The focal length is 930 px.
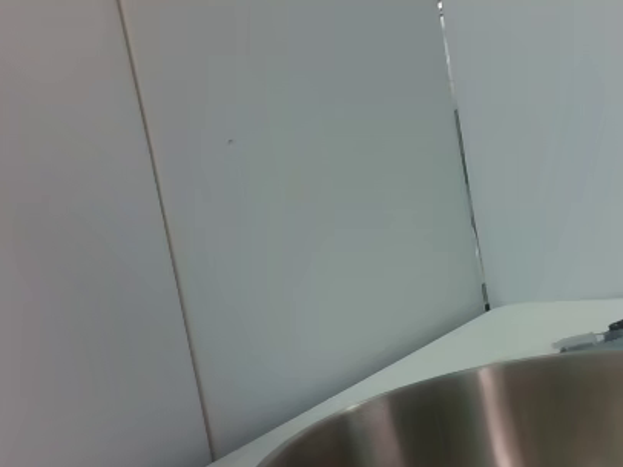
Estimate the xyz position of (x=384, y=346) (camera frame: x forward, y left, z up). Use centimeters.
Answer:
(77.8, -6.1, -9.5)

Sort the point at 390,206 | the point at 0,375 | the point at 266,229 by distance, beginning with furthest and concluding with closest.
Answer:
the point at 390,206 > the point at 266,229 > the point at 0,375

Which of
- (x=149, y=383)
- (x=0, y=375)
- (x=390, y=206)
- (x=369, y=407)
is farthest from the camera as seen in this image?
(x=390, y=206)

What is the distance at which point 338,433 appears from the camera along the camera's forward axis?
0.365m

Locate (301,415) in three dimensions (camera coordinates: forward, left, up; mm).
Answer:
(674, 7, -133)

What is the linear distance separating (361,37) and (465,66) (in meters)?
0.137

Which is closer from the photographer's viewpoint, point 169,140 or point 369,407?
point 369,407

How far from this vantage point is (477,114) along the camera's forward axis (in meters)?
0.863

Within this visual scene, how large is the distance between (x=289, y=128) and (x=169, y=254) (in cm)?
15.0

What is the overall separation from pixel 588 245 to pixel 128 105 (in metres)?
0.439

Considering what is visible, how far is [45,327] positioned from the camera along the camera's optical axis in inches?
21.11

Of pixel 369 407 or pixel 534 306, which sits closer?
pixel 369 407

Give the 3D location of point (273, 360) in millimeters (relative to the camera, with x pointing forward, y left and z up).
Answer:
(677, 27, -92)

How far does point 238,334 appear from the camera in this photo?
2.138 feet

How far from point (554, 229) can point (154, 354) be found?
411 mm

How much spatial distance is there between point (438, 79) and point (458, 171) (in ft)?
0.284

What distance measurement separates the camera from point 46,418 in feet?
1.753

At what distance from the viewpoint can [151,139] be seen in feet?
1.965

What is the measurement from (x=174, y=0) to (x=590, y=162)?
388mm

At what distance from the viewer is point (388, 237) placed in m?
0.788

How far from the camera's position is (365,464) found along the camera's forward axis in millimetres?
367

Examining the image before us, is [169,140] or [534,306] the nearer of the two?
[169,140]

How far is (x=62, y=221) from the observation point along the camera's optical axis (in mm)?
547
